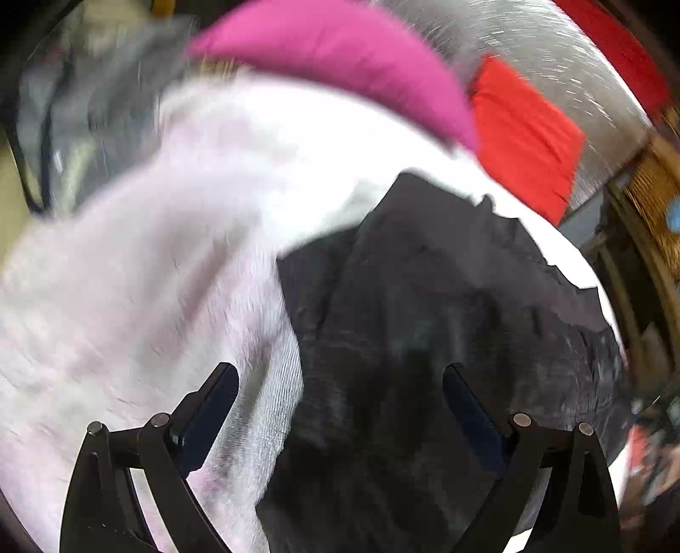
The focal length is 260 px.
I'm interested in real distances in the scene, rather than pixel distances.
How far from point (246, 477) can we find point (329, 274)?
14.9 centimetres

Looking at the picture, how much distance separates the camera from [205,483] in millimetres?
117

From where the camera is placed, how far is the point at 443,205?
0.220m

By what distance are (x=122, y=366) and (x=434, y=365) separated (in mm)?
218

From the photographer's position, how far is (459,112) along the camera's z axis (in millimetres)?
246

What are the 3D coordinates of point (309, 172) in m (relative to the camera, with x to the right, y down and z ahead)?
(-0.036, -0.147, 0.296)

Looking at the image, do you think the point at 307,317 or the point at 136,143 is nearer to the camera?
the point at 307,317

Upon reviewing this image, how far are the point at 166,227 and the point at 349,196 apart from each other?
204mm

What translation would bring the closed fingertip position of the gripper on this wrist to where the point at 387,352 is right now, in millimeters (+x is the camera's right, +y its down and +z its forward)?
(30, 2, 23)

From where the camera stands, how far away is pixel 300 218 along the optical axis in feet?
0.814

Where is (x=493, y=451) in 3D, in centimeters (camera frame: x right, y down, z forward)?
(4.9, 5.1, 6.1)

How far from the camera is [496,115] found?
41.7cm

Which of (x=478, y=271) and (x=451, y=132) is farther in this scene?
(x=451, y=132)

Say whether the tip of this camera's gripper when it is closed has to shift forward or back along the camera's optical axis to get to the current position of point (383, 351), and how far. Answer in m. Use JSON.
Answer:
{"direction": "forward", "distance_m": 0.023}

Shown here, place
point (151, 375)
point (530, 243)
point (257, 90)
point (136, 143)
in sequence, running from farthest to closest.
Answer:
point (530, 243) → point (257, 90) → point (136, 143) → point (151, 375)

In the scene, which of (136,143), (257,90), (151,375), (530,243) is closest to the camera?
(151,375)

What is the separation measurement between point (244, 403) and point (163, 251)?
146 mm

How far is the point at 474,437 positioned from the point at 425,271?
5.04 inches

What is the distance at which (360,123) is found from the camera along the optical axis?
10.89 inches

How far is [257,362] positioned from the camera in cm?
16.5

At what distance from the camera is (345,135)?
0.918 feet

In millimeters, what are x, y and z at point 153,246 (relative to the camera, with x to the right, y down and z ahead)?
(-166, -40, 189)

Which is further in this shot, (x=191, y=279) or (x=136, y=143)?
(x=136, y=143)

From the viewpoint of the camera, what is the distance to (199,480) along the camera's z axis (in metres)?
0.116

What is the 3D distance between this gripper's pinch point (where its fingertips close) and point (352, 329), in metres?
0.031

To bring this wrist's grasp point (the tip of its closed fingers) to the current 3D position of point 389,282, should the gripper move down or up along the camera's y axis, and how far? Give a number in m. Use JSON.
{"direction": "up", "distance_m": 0.041}

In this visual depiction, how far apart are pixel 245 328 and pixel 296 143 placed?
0.233 meters
